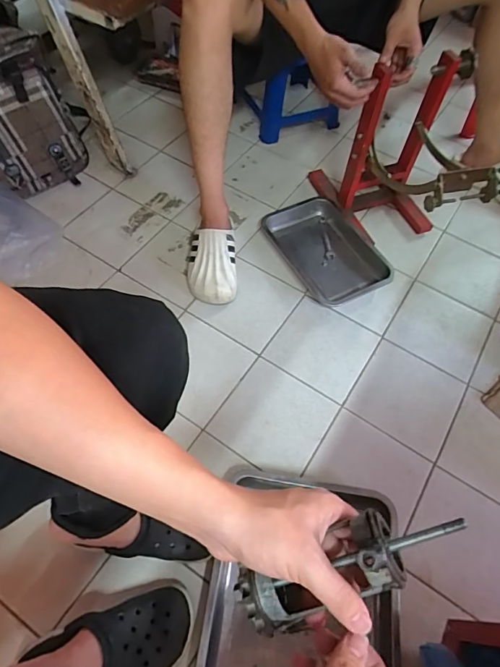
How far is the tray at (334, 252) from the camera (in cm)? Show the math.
Endpoints: (293, 205), (362, 295)
Real size ≈ 27.9 cm
Apparent size = √((362 - 293)² + (295 - 205)²) = 113 px
Focal length ≈ 430 px
Distance from the camera = focal length · real size / apparent size = 430 · 27.9 / 113 = 106.2 cm
